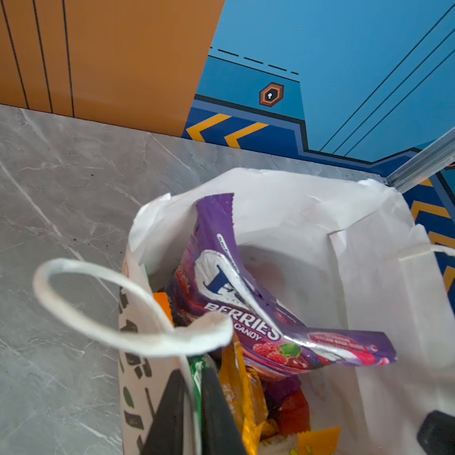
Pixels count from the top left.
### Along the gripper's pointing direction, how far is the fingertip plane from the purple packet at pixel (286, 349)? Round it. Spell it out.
Four centimetres.

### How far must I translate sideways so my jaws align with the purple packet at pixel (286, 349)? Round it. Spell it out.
Five centimetres to the right.

